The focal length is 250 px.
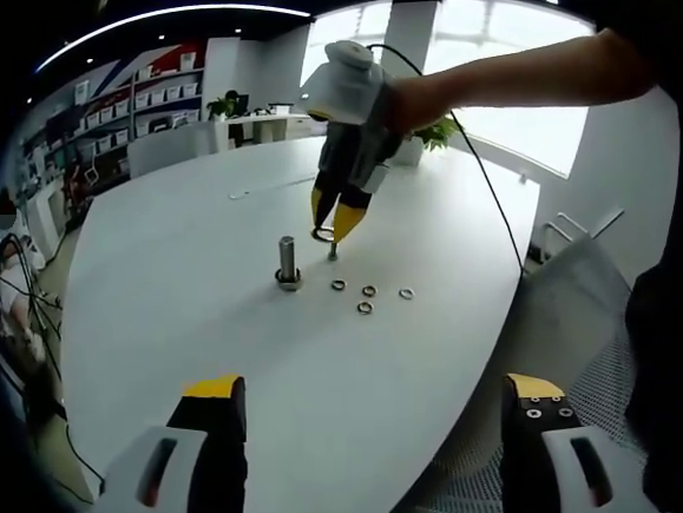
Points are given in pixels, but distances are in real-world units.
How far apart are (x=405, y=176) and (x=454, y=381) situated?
0.727 metres

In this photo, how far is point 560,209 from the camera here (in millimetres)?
1649

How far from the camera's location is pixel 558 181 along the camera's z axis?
5.194 ft

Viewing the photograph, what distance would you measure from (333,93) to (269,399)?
26.5 centimetres

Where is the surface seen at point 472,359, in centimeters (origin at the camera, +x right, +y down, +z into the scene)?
(14.7, 11.5, 23.7)

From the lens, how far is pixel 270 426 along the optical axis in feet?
0.552

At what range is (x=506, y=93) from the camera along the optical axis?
18.3 cm

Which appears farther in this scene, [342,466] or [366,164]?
[366,164]

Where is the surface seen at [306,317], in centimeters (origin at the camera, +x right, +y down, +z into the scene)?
(-4.1, 6.9, 27.5)

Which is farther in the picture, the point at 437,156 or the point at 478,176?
the point at 437,156

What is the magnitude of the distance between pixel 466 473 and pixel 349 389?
13.6cm

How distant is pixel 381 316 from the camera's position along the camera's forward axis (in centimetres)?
28.5

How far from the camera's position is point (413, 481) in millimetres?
132

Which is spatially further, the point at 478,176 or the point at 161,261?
the point at 478,176

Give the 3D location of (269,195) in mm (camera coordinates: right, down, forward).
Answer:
(-171, -145, 561)

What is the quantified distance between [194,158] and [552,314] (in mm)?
1222

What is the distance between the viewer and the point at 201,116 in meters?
3.176

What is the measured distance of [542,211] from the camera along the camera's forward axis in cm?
179.3

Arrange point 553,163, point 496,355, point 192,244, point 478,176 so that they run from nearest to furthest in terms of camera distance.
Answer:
point 496,355
point 192,244
point 478,176
point 553,163

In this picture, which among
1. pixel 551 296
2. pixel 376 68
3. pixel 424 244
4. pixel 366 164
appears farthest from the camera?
pixel 424 244

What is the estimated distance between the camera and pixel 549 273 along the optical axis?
0.312 m

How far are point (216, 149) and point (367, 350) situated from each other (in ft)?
3.395

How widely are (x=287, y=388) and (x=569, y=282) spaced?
1.318 feet
